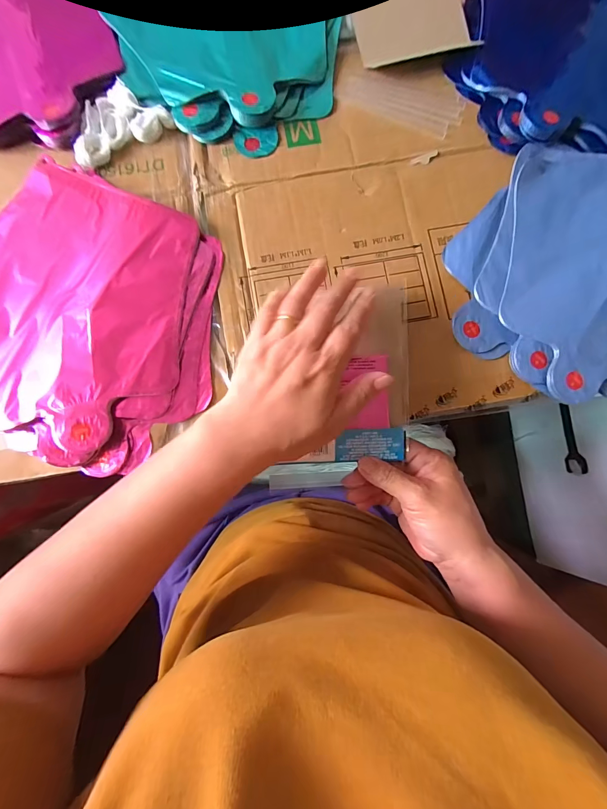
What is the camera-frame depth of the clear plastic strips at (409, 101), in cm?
34.2
